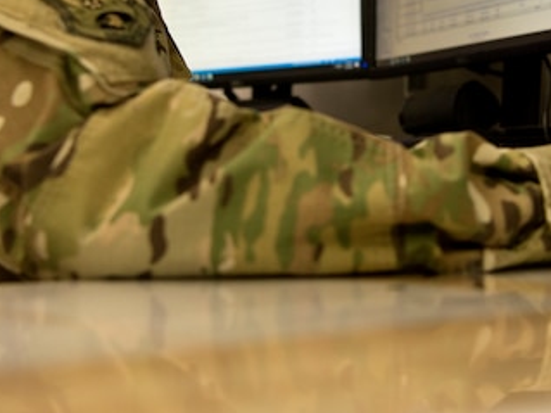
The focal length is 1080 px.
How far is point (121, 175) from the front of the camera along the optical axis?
605 millimetres

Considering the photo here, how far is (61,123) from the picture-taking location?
61cm

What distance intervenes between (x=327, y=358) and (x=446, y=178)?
0.27 meters

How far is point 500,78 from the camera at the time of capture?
5.96ft

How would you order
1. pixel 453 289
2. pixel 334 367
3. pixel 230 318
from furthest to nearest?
pixel 453 289 → pixel 230 318 → pixel 334 367

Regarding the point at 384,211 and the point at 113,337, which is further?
the point at 384,211

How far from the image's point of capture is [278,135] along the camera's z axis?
2.02 ft

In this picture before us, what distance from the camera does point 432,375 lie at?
13.2 inches

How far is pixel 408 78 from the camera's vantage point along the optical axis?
6.64ft

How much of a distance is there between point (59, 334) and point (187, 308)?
8 centimetres

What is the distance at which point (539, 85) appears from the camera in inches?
63.1

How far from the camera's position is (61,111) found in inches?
24.1

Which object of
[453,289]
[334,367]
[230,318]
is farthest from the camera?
[453,289]

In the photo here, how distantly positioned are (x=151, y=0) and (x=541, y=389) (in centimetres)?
99

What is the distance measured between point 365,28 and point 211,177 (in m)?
1.31

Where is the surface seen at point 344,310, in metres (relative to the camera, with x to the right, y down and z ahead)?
(0.03, 0.05, 0.49)

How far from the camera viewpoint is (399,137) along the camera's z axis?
1898mm

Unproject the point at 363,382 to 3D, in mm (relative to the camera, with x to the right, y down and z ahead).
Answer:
(26, 52, 324)

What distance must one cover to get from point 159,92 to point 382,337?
26 cm

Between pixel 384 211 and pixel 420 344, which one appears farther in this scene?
pixel 384 211

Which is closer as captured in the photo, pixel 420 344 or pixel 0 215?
pixel 420 344

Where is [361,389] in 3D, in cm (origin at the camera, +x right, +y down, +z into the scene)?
(2, 5, 31)

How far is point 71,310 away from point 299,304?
10 centimetres
